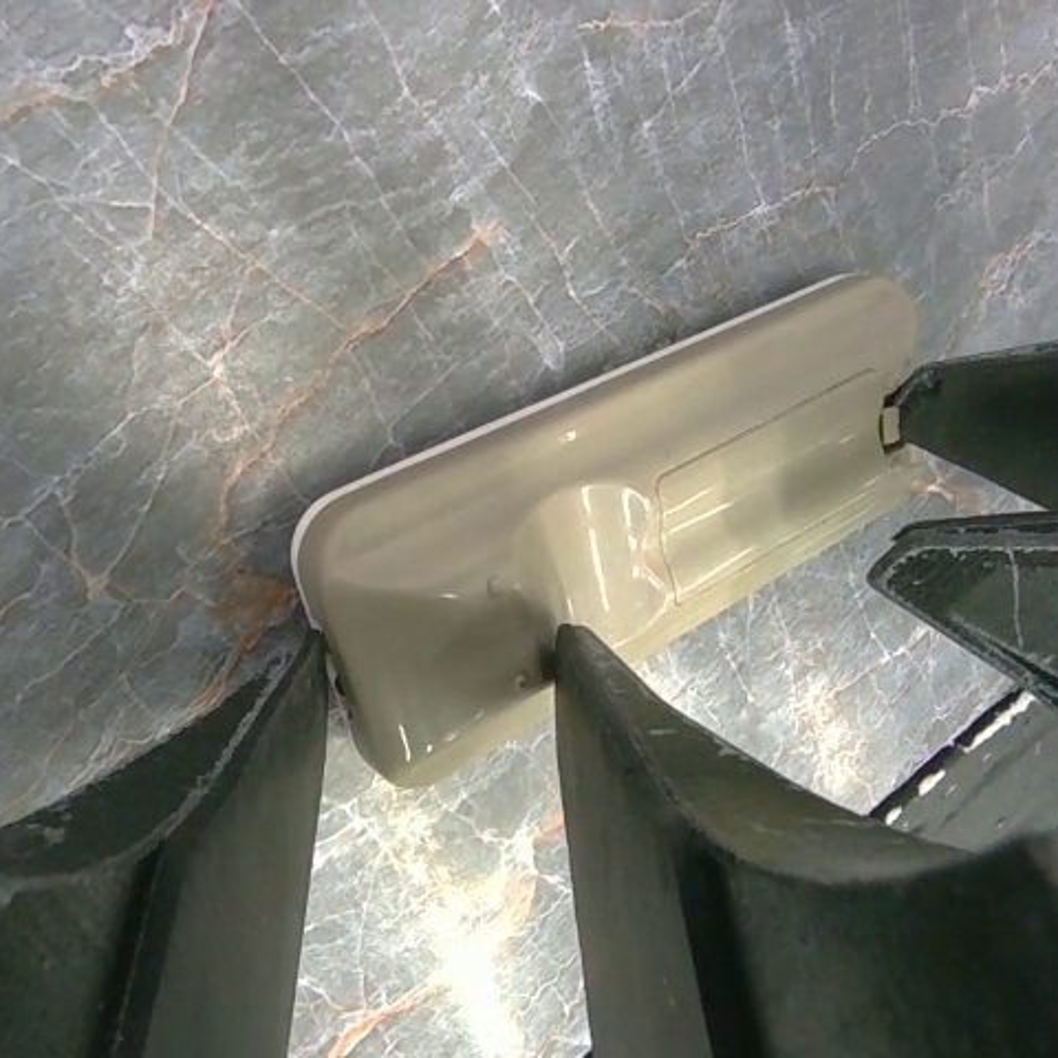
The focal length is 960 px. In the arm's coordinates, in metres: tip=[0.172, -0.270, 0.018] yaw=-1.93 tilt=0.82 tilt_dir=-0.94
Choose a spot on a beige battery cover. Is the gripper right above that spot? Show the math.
Beige battery cover: pixel (644, 494)
Spot straight below the gripper: (436, 651)
Offset right in the image ~ 0.033 m
Offset up in the image ~ 0.023 m
Image right, in the arm's axes = (cos(yaw), sin(yaw)) = (cos(-1.93), sin(-1.93)) = (-0.352, -0.936)
Image up, in the arm's axes = (-sin(yaw), cos(yaw)) = (0.936, -0.352)
Move = offset right * image right + offset up * image up = 0.033 * (-0.352, -0.936) + 0.023 * (0.936, -0.352) = (0.010, -0.039) m
Goal = tip + move = (0.172, -0.270) + (0.010, -0.039) = (0.182, -0.309) m
Distance to move = sqrt(0.010**2 + (-0.039)**2) = 0.040 m
Lined up (within 0.02 m)? 0.040 >= 0.02, so no
